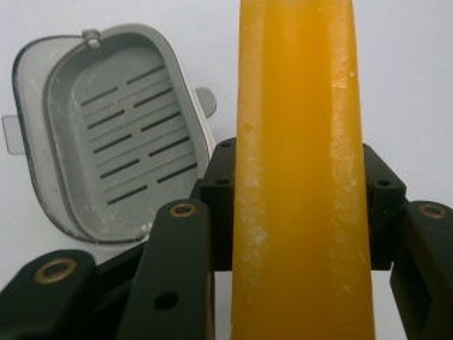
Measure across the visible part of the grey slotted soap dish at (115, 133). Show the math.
Actual span ~ 8.4 cm
Edges: (30, 173), (187, 85)
Apparent span = sqrt((187 - 30)**2 + (173 - 85)**2) = 180 px
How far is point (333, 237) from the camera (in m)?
0.071
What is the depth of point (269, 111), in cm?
7.7
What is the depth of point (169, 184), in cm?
16.9
